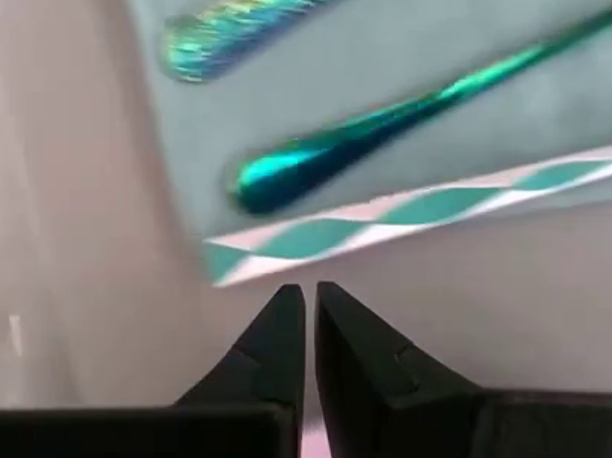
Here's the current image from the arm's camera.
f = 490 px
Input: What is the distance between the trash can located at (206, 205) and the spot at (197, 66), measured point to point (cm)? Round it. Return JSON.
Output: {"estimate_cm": null}
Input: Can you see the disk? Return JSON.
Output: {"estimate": false}
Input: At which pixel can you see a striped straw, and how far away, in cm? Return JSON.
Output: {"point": [445, 203], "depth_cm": 14}
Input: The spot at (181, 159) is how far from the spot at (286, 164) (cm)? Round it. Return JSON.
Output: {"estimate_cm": 3}
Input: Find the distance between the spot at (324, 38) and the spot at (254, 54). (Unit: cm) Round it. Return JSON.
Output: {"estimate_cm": 2}
